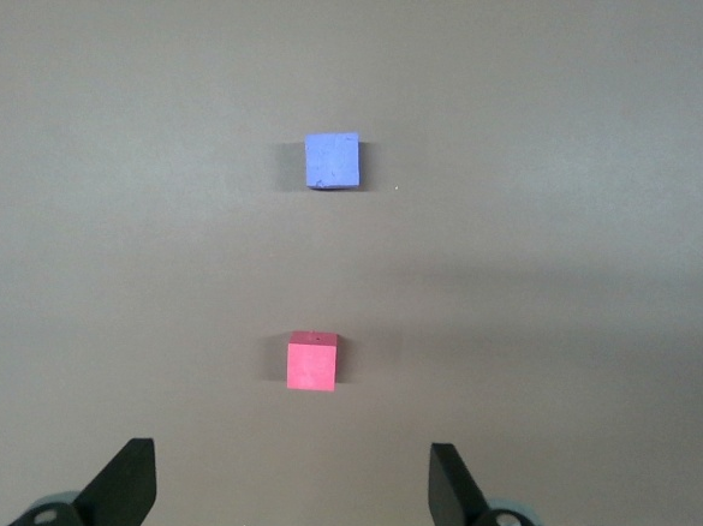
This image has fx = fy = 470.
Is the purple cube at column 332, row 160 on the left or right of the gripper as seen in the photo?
My answer: right.
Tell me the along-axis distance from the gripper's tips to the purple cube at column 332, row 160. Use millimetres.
Roughly 387 millimetres.
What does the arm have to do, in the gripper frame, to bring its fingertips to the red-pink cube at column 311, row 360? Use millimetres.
It's 3 millimetres to the left, 58 millimetres down and 413 millimetres forward in the gripper's frame.
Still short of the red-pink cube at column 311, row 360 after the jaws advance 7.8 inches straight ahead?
Yes
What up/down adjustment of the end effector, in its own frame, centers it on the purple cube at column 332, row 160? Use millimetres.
The up/down offset of the purple cube at column 332, row 160 from the tool axis, in the gripper's own frame, is 182 millimetres up.
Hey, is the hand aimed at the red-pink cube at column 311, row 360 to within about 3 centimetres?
No
